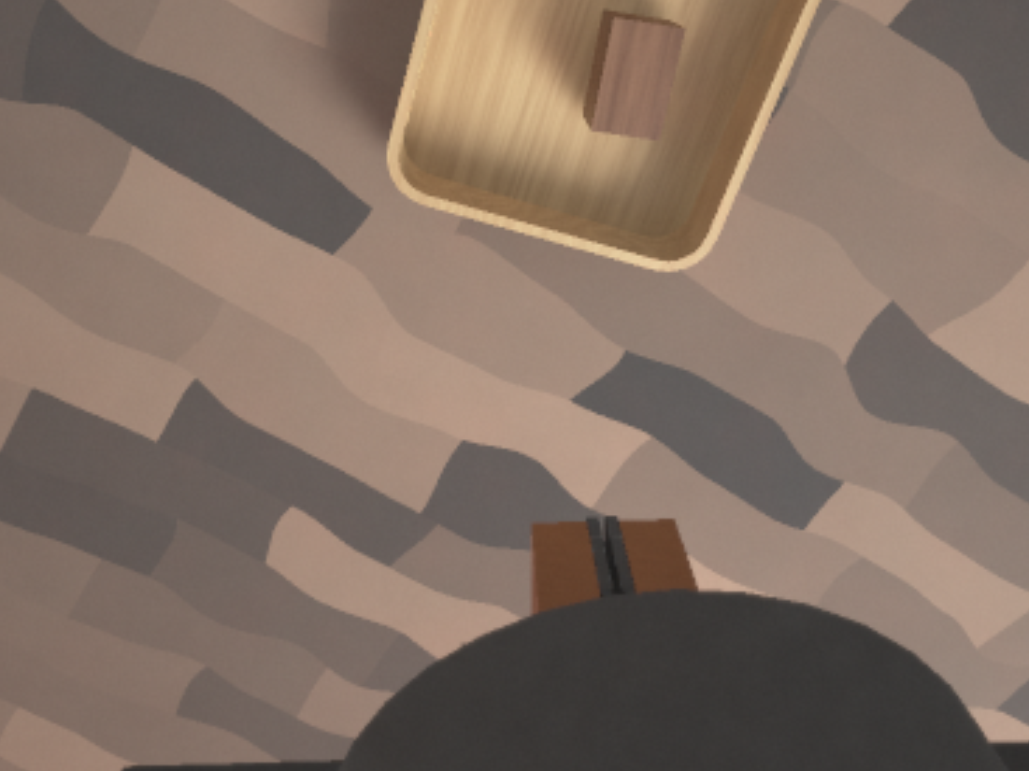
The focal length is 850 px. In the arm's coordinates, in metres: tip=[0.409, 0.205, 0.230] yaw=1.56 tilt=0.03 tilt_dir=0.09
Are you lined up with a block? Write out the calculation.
Block: pixel (632, 74)
Where the gripper would land: (540, 257)
Offset right in the image ≈ 0.024 m
Offset up in the image ≈ 0.063 m
Image right, in the arm's axes = (cos(yaw), sin(yaw)) = (cos(1.56), sin(1.56)) = (0.011, 1.000)
Image up, in the arm's axes = (-sin(yaw), cos(yaw)) = (-1.000, 0.011)
Move = offset right × image right + offset up × image up = 0.024 × (0.011, 1.000) + 0.063 × (-1.000, 0.011) = (-0.063, 0.025) m
Target = tip + move = (0.409, 0.205) + (-0.063, 0.025) = (0.346, 0.230) m
Length of the move = √((-0.063)² + 0.025²) = 0.068 m
Lined up (within 0.02 m)? 0.068 ≥ 0.02, so no
